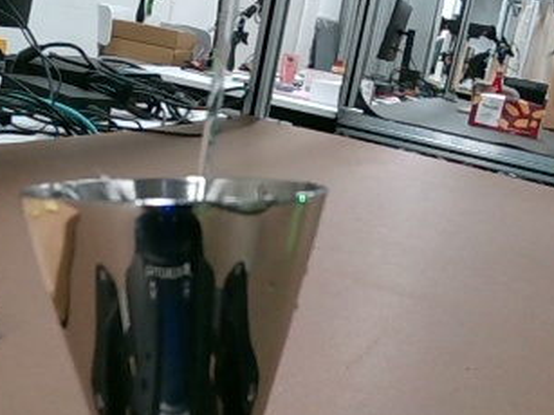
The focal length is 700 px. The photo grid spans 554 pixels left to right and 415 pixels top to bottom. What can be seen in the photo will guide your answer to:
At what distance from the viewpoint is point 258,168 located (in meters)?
0.86

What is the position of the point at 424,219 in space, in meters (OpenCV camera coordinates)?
(0.159, 0.012, 0.768)

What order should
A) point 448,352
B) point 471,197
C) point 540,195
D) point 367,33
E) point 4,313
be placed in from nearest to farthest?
point 4,313 < point 448,352 < point 471,197 < point 540,195 < point 367,33

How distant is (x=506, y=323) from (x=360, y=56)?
153.9 centimetres

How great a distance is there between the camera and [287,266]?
0.342ft

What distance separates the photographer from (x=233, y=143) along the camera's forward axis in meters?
1.01

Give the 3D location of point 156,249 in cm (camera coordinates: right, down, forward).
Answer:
(-1.6, 0.6, 9.4)

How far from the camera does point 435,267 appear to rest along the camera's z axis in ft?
1.95

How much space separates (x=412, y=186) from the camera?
960 millimetres

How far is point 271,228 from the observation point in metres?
0.10

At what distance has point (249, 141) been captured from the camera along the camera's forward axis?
3.455 feet

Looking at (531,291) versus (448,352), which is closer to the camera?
(448,352)

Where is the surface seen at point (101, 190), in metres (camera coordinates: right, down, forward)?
(-0.029, -0.003, 0.113)

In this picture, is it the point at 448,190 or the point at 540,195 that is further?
the point at 540,195

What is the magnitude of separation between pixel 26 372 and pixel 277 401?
113 mm

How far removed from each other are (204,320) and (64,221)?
24mm

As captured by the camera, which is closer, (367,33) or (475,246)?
(475,246)

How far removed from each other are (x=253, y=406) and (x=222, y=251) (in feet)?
0.09

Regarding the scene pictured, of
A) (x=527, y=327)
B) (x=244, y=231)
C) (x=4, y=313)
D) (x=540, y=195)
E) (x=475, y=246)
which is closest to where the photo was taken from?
(x=244, y=231)

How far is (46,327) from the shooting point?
347 mm

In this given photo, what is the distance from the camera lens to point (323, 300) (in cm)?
46.5

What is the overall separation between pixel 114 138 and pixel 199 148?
113 millimetres
